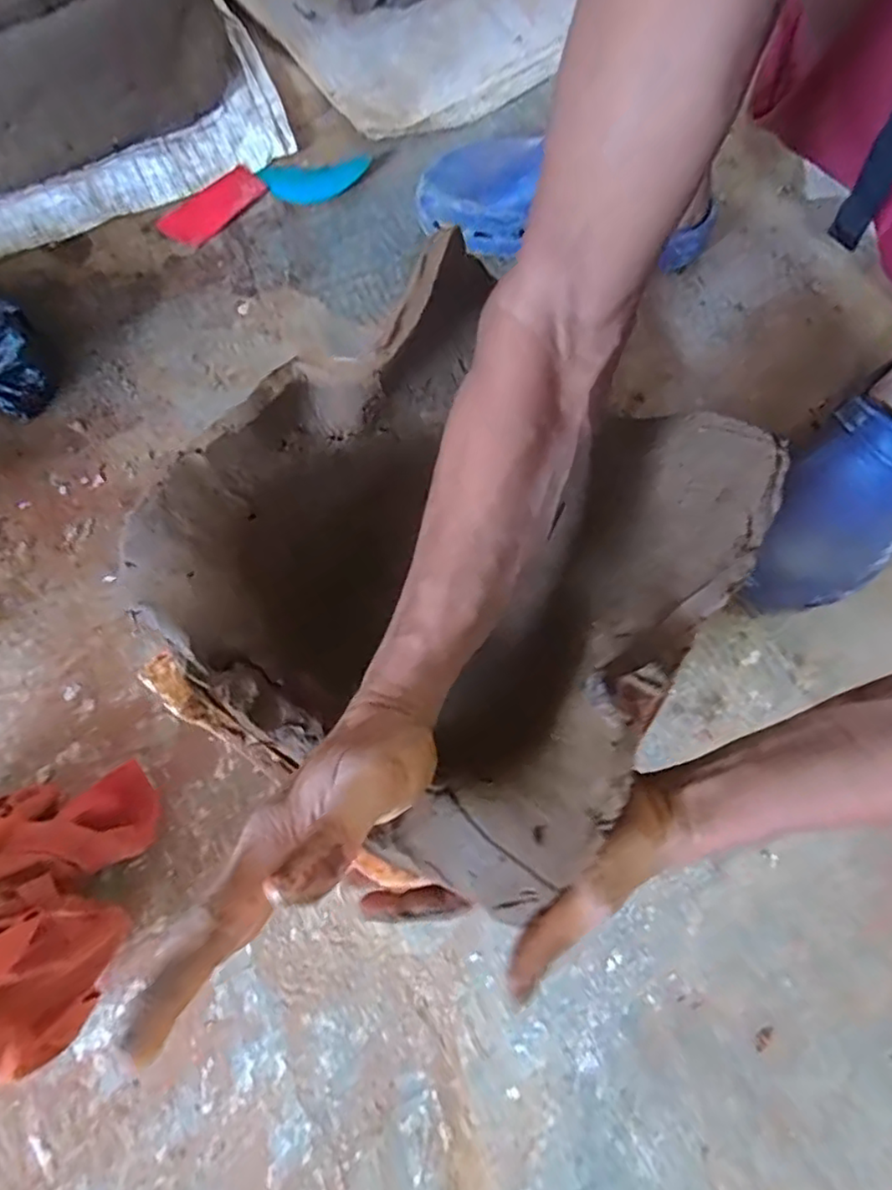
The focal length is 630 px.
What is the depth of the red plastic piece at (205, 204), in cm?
63.3
